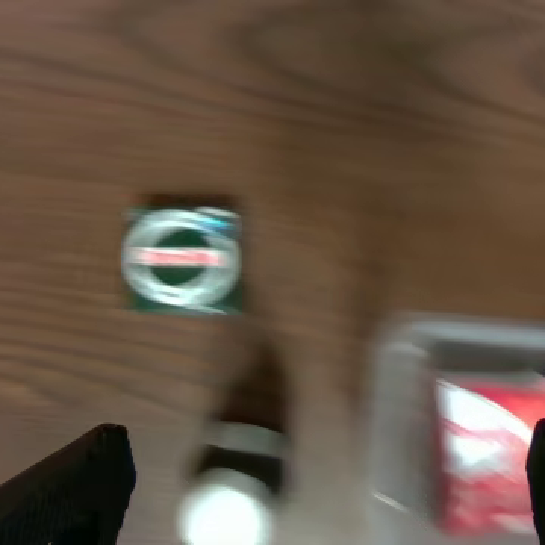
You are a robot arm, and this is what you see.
Poking the container at column 430, row 342 so it moves toward the image's vertical centre line: right or left side? Answer: right
Moving sideways at a steady speed, the container at column 430, row 342 would exit the picture quickest by heading which way, left or right? Answer: right
